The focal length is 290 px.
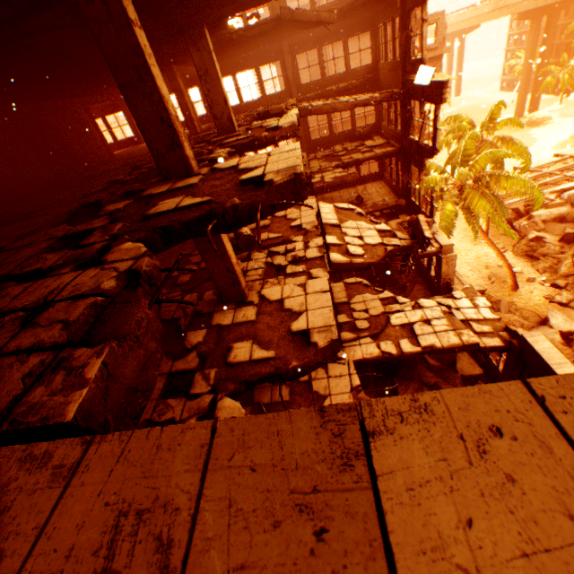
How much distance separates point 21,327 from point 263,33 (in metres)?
13.9

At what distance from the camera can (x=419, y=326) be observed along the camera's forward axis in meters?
8.95

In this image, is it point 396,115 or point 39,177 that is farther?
point 396,115

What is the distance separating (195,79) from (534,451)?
21.0 metres

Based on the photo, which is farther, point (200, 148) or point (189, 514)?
point (200, 148)

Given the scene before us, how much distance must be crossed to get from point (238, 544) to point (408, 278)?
1581cm

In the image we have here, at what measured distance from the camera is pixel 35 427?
54.0 inches

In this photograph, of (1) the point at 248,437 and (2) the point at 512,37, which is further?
(2) the point at 512,37

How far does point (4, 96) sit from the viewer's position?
28.0 feet

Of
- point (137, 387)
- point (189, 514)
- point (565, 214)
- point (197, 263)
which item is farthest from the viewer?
point (565, 214)

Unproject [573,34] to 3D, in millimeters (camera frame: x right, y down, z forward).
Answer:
(55850, -49208, 55938)

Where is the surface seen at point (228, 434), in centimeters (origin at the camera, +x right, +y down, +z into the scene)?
(-22, 55, 108)

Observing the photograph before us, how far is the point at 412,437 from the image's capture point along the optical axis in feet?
3.00

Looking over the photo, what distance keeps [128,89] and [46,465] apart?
17.3ft

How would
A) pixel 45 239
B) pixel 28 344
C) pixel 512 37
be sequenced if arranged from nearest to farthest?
pixel 28 344 < pixel 45 239 < pixel 512 37

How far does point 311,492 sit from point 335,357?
814 cm

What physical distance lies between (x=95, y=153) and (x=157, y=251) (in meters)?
14.1

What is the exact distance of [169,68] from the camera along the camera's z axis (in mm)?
12250

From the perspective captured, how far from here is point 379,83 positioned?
1588 cm

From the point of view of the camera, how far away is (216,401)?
4.90 metres

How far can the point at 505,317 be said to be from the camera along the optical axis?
1656 centimetres

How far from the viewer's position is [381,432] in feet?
3.11

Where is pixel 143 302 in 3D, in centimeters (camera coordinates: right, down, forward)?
(-109, 12, 218)
